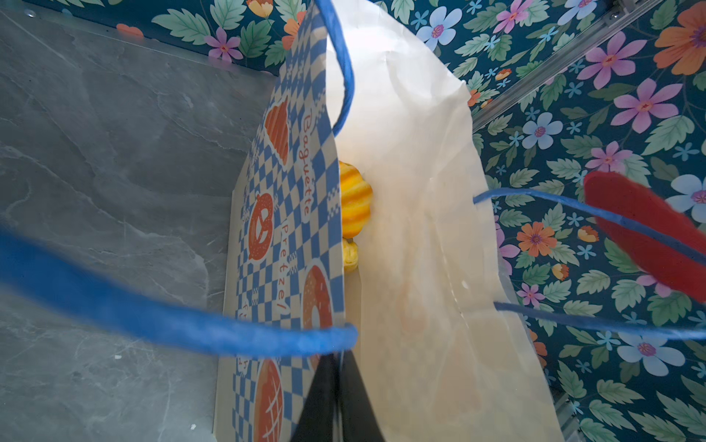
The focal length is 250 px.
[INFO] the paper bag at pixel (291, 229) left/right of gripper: Left.
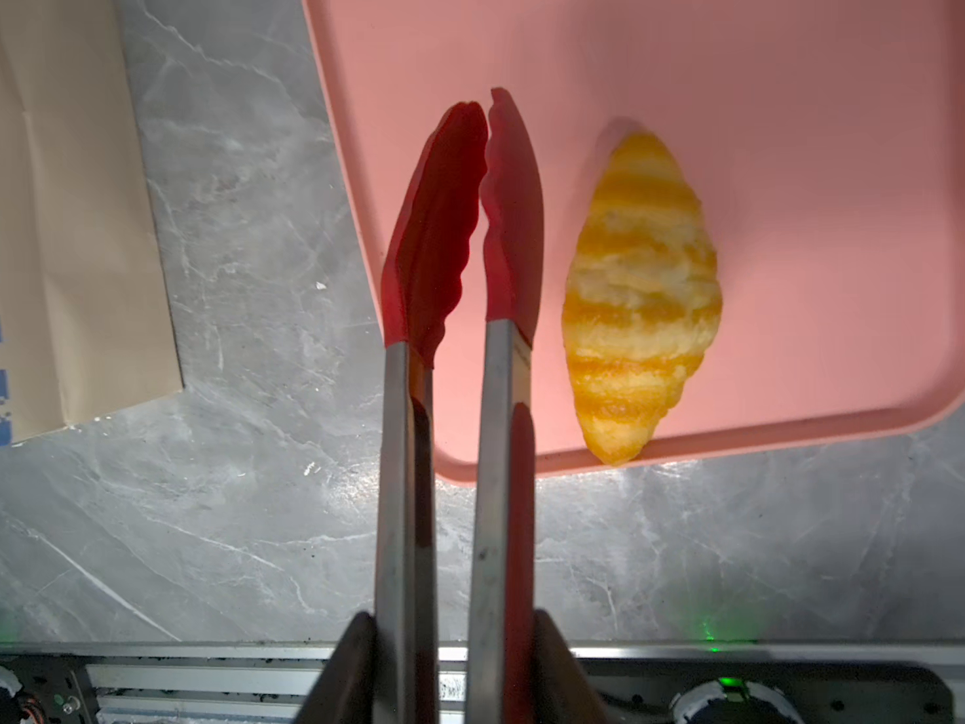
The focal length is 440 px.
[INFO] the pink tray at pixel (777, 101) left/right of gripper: Right.
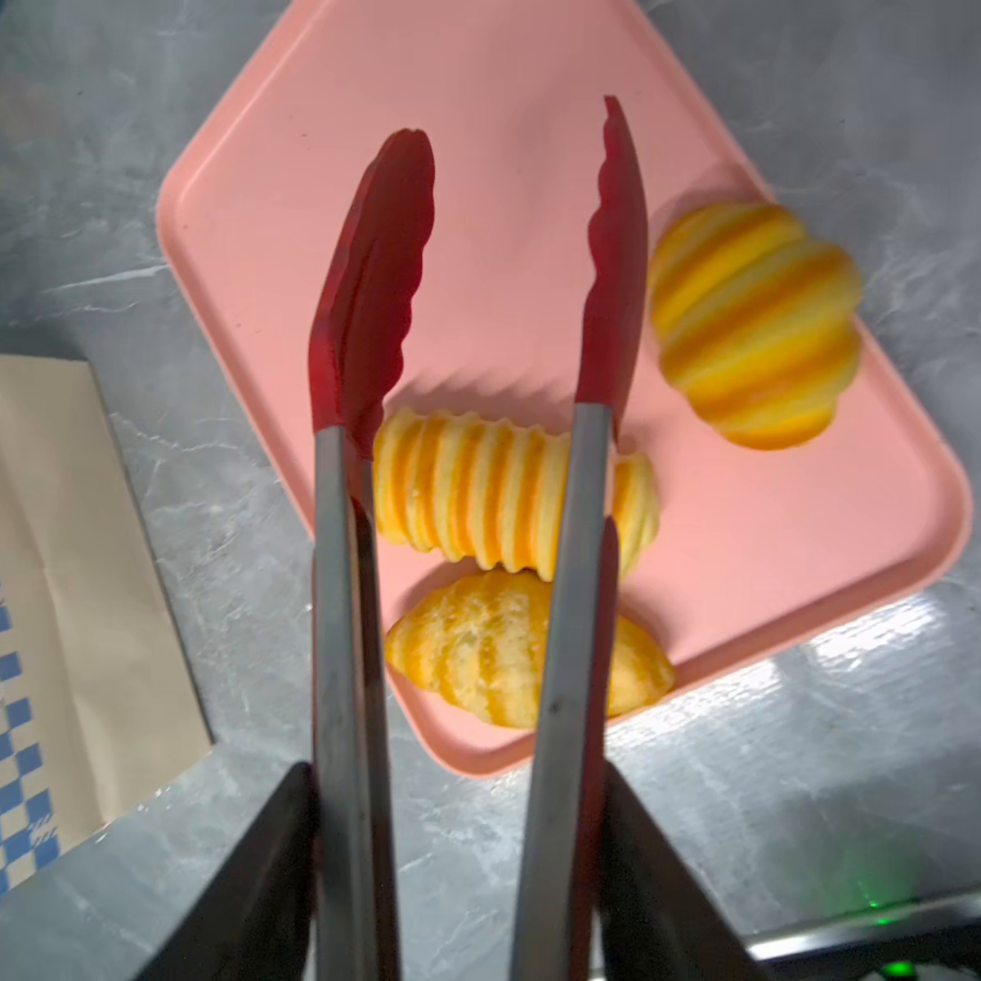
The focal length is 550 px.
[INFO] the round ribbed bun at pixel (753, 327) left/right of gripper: Right.
